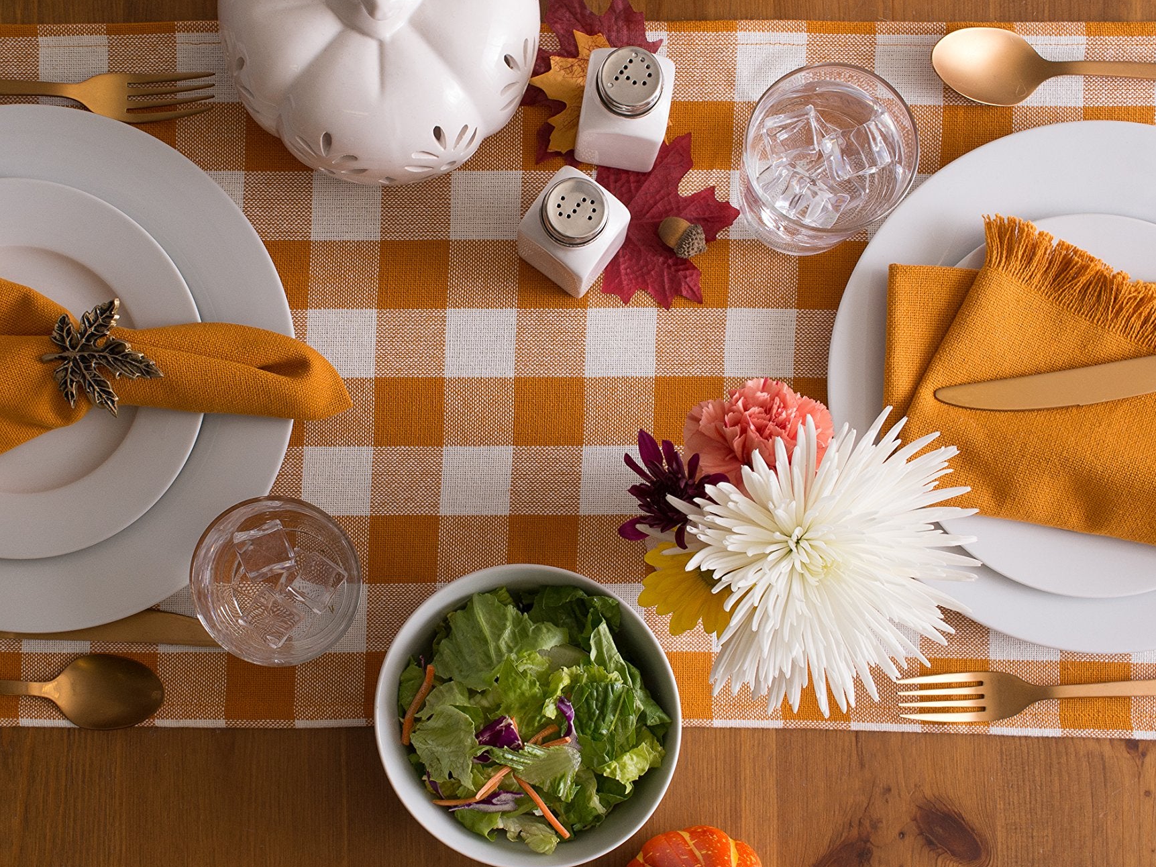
Question: Camera distance of the white dinner plate at pixel [1065, 189]?
Answer: 605 mm, roughly.

Question: Estimate the camera's range to the gold dinner fork at pixel [88, 94].
Answer: I'd estimate 619 mm.

Question: How far is the checked table runner from where the picture was taken?
Answer: It's about 623 mm away.

Question: Work out how far the gold fork at pixel [1021, 696] is from the camera's viewpoint.
Answer: I'd say 611 mm.

Question: I'd like the distance from the camera to the gold spoon at pixel [1030, 69].
Answer: Depth: 615 mm.

